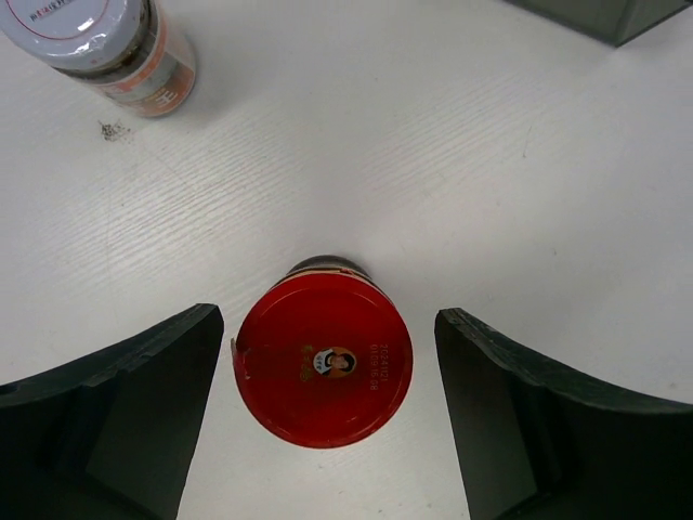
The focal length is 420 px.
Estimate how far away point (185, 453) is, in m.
0.12
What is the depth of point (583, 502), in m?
0.07
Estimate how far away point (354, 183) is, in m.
0.28
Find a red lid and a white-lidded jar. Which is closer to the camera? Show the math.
Red lid: at (323, 362), depth ~ 15.2 cm
White-lidded jar: at (119, 46), depth ~ 18.6 cm
Comparison: 15.2 < 18.6
Closer: red lid
